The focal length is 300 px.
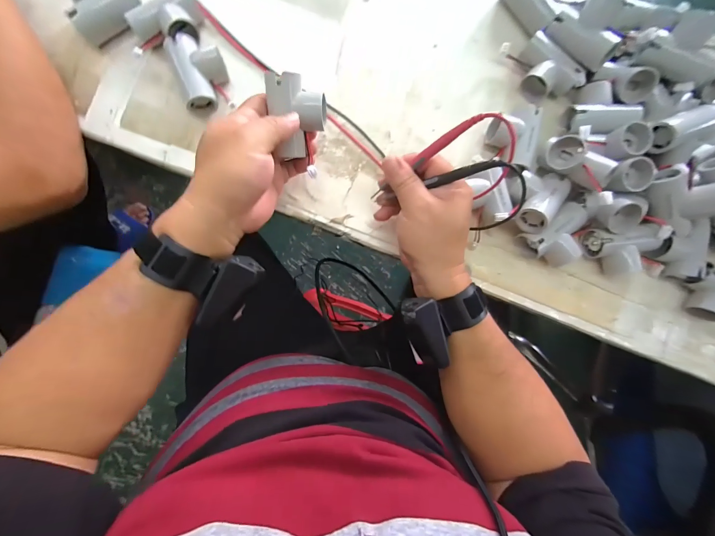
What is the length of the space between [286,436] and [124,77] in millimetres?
424

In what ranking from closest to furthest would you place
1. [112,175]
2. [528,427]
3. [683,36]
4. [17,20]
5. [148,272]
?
[148,272] < [528,427] < [17,20] < [683,36] < [112,175]

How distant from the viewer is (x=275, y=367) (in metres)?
0.338

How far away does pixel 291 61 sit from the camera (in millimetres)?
364

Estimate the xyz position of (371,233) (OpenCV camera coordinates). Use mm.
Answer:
(16, -42, 361)

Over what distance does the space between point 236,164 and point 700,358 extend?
0.562 metres

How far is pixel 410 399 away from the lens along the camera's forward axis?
0.325 m

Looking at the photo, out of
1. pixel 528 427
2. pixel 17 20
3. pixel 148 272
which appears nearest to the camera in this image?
pixel 148 272

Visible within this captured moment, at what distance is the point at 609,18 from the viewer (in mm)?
327

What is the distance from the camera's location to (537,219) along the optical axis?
0.330 m

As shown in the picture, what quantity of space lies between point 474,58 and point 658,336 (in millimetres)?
414

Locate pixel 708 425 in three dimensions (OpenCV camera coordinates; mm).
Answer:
(564, 253, 487)

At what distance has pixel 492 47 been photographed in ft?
1.266

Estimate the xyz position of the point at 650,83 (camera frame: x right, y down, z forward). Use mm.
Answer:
(337, -213, 349)

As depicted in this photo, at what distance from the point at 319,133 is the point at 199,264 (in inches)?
8.10

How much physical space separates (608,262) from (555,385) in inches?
33.49

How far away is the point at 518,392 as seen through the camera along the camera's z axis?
0.937ft

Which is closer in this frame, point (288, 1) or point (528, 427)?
point (528, 427)

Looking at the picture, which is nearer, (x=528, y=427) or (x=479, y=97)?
(x=528, y=427)

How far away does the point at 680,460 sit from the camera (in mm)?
540

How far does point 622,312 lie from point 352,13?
0.501 metres

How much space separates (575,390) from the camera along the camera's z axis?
1.008 metres

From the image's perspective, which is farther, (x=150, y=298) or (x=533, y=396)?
(x=533, y=396)
